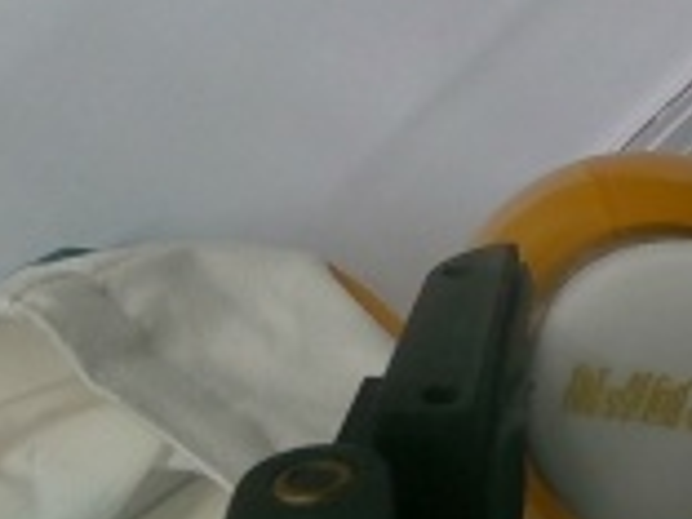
### how far away is the surface at column 481, row 104 from the camera in this shot
In m, please. No need to be exact. Leave out the unit.
0.29

### how far away is the surface at column 2, row 499 from the camera in this shot
In m, please. No need to be exact. Leave out the unit.
0.22

### how far away is the surface at column 658, row 33 from the camera in this shot
In m, please. No need to be exact. Leave out the unit.
0.28

